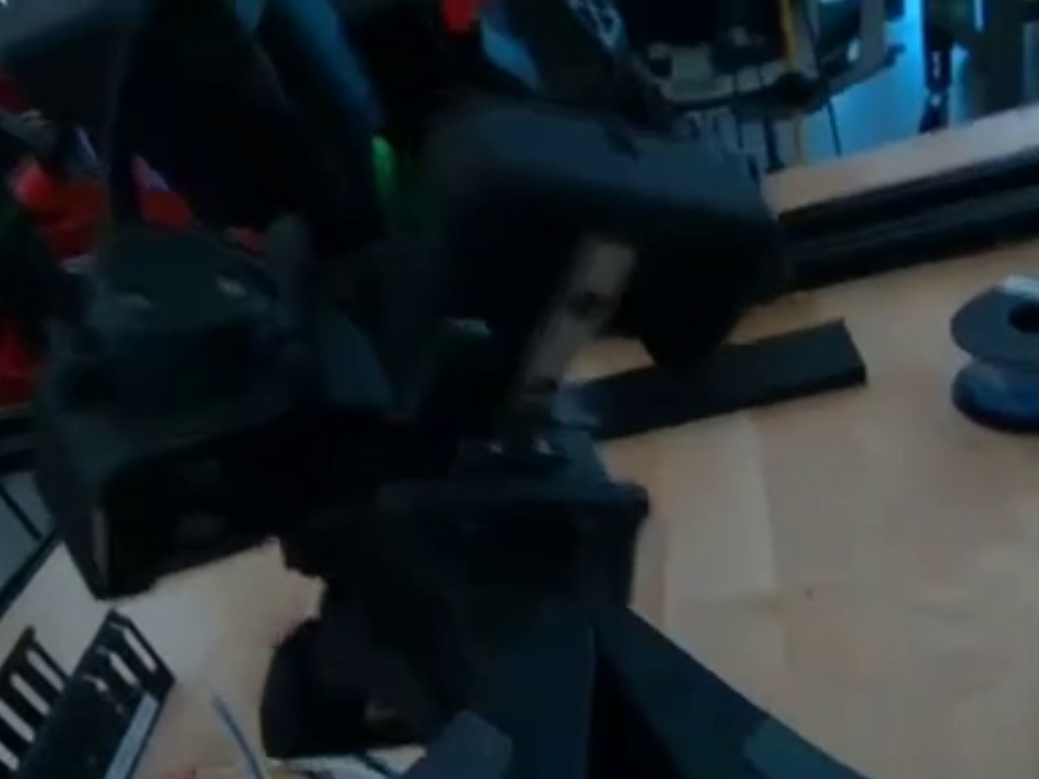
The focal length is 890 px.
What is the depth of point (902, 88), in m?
2.525
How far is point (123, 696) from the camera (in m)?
0.367
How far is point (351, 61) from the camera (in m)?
0.201
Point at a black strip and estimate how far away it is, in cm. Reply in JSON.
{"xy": [796, 365], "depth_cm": 43.0}
